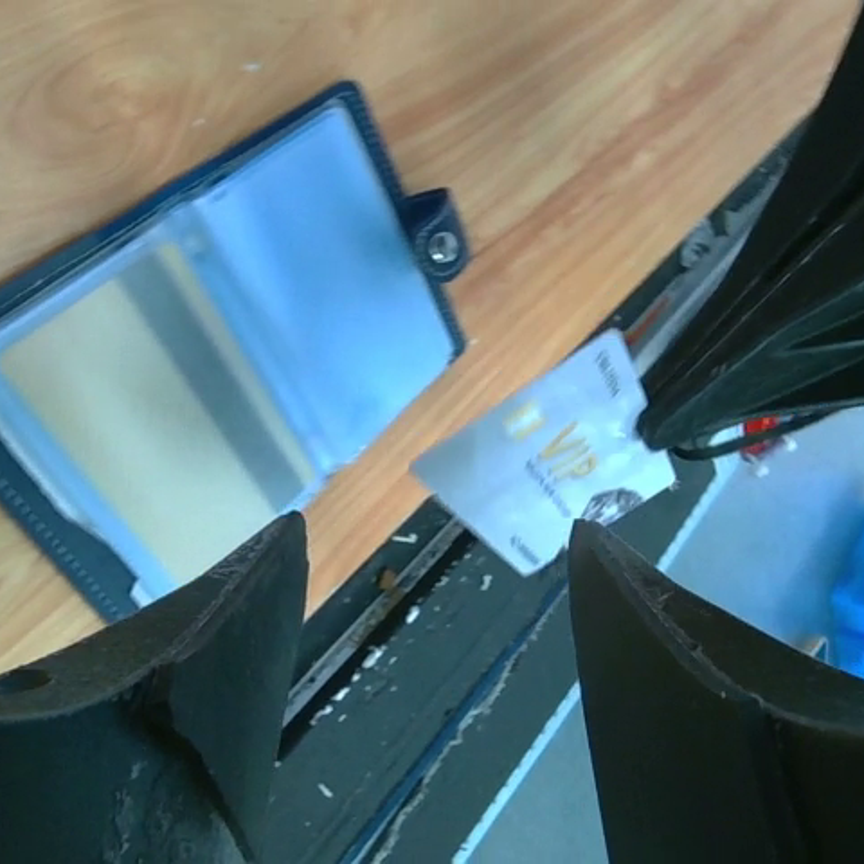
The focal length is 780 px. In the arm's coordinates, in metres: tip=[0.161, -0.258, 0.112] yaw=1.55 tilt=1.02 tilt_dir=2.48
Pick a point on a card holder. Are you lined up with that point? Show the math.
Card holder: pixel (179, 373)
Spot straight below the gripper: (194, 464)
Offset right in the image ≈ -0.005 m
Offset up in the image ≈ 0.025 m
Image right, in the arm's axes = (cos(yaw), sin(yaw)) = (cos(1.55), sin(1.55)) = (0.021, 1.000)
Image up, in the arm's axes = (-sin(yaw), cos(yaw)) = (-1.000, 0.021)
Move = offset right × image right + offset up × image up = -0.005 × (0.021, 1.000) + 0.025 × (-1.000, 0.021) = (-0.025, -0.004) m
Target = tip + move = (0.161, -0.258) + (-0.025, -0.004) = (0.136, -0.262) m
Distance to move = √((-0.025)² + (-0.004)²) = 0.025 m
Lined up (within 0.02 m)? 0.025 ≥ 0.02, so no
